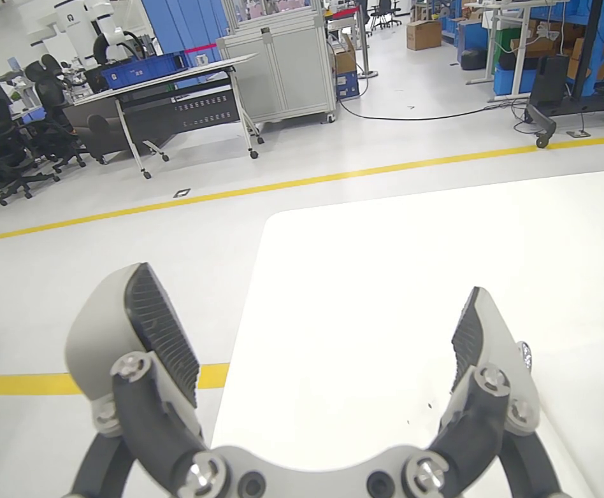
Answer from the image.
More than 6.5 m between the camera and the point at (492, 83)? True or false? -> false
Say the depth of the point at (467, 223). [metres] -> Looks like 0.426 m.
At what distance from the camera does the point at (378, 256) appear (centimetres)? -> It's roughly 41.7 cm from the lens.
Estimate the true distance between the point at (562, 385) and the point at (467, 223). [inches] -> 9.7 in or so.
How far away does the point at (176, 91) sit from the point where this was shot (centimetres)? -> It's 249.3 cm away.
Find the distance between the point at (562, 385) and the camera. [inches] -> It's roughly 9.4 in from the lens.
